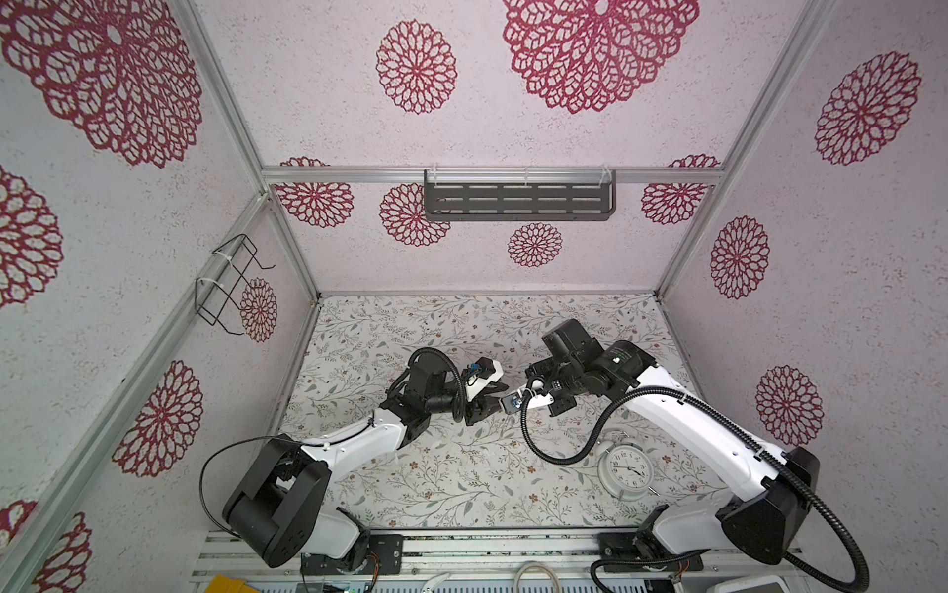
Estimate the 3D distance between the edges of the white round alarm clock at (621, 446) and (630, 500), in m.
0.114
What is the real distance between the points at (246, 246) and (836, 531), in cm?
108.6
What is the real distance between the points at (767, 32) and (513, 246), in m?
0.708
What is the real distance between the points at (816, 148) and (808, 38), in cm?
21.6
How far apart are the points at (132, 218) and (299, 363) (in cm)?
55.1
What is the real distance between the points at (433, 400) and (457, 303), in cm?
56.1
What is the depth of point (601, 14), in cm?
71.6
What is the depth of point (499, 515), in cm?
80.9
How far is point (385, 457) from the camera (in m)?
0.888
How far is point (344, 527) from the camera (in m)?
0.608
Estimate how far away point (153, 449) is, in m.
0.654
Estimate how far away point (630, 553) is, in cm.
74.6
